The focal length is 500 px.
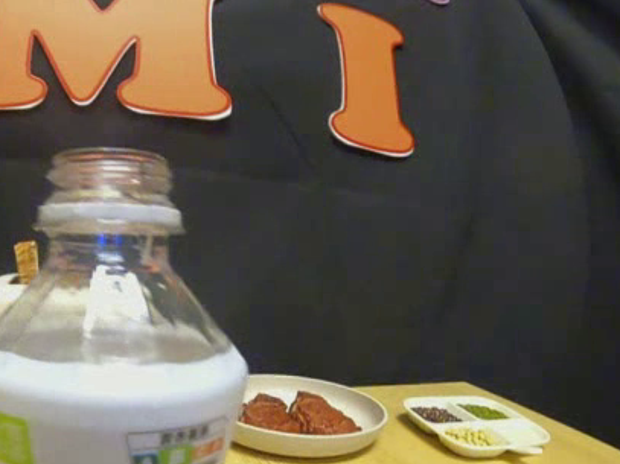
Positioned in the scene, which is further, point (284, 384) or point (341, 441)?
point (284, 384)

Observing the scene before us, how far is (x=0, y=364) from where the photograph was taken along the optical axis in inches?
2.67

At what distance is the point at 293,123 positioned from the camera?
2.150 ft

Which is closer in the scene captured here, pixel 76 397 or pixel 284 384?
pixel 76 397

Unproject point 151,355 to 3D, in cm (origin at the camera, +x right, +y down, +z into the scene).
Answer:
(-2.6, 2.4, 7.8)

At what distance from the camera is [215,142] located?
0.601 meters

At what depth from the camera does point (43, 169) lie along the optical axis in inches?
19.94

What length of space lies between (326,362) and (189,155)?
34.9cm

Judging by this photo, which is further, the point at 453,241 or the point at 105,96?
the point at 453,241

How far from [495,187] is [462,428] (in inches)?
20.24

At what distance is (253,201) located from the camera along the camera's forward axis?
61.6 cm

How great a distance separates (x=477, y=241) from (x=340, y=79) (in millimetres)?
348

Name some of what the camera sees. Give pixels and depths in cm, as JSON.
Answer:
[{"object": "bottle", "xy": [102, 463], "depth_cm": 6.7}, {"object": "plate", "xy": [311, 448], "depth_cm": 36.0}, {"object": "small divided dish", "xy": [476, 426], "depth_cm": 47.8}]

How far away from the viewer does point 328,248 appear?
66.1 cm

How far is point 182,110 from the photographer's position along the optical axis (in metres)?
0.583

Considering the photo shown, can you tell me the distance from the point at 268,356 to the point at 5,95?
488 mm

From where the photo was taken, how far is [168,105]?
0.576 meters

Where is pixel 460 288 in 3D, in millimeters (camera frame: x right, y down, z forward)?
(246, 84, 779)
